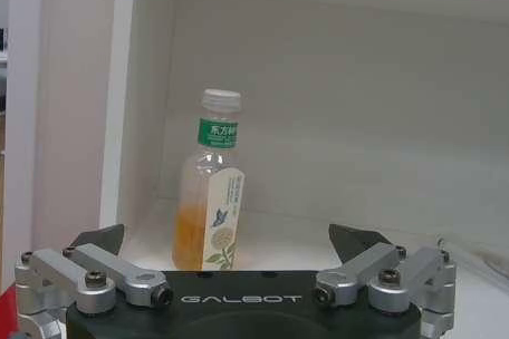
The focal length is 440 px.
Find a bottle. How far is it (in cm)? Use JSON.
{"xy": [210, 196], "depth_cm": 45.1}
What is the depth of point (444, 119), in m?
0.639
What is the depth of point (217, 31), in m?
0.649
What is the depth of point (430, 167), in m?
0.655
